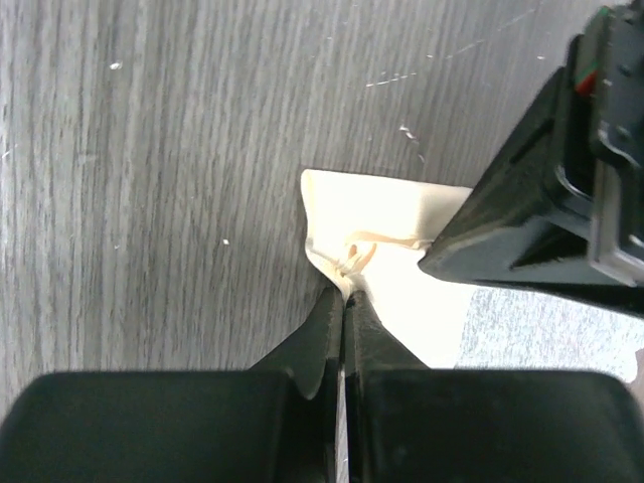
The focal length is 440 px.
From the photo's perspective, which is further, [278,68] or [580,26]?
[580,26]

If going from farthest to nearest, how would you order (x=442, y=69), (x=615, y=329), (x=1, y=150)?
(x=615, y=329) > (x=442, y=69) > (x=1, y=150)

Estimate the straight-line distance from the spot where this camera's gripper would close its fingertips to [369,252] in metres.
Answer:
0.020

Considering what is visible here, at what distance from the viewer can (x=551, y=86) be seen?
111 mm

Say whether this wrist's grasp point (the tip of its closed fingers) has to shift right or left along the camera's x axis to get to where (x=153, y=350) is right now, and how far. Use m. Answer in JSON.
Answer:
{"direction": "left", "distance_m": 0.057}

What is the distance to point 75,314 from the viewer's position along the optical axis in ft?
0.388

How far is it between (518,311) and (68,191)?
0.179 m

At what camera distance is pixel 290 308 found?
149 mm

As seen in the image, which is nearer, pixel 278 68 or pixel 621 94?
pixel 621 94

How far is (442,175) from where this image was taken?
0.538ft

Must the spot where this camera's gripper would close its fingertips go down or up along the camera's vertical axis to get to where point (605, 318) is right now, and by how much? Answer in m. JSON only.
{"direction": "down", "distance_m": 0.023}

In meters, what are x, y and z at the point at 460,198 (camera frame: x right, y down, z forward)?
(0.054, -0.017, 0.168)

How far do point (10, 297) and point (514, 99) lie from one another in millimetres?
179

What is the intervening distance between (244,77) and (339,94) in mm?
30

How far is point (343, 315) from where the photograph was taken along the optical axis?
11.9cm

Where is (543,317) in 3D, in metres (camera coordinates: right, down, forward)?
(0.108, 0.037, 0.204)

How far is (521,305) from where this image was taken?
19.4 centimetres

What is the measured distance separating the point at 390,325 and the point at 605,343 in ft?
0.511

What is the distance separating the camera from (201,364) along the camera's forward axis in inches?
5.50

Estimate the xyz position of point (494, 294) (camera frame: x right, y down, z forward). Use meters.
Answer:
(0.075, 0.023, 0.184)

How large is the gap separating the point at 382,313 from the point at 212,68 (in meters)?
0.099

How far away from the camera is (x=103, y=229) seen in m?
0.115

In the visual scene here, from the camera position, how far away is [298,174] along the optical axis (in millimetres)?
136

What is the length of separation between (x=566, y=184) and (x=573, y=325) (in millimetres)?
169

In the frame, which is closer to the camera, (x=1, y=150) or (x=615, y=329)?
(x=1, y=150)

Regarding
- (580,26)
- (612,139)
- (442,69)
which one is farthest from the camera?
(580,26)

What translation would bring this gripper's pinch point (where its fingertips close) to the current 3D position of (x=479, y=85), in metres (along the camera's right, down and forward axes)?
(0.052, -0.078, 0.010)
